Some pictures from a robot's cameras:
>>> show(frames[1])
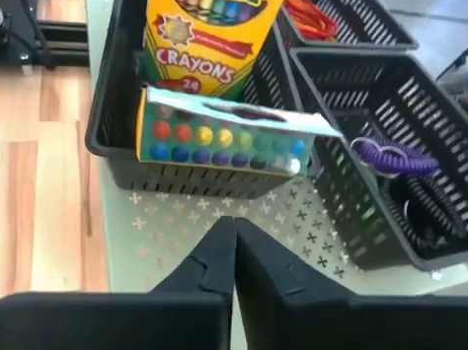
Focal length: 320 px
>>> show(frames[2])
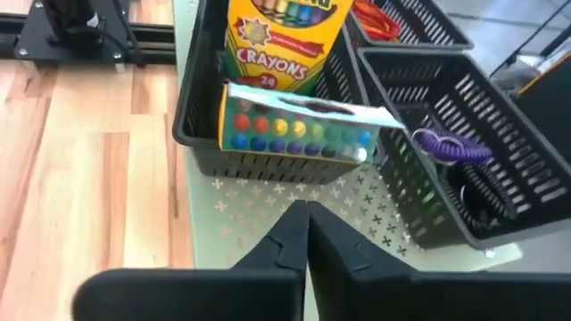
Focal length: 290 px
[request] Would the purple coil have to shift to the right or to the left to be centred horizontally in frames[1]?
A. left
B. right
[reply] A
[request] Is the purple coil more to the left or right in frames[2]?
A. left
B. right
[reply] B
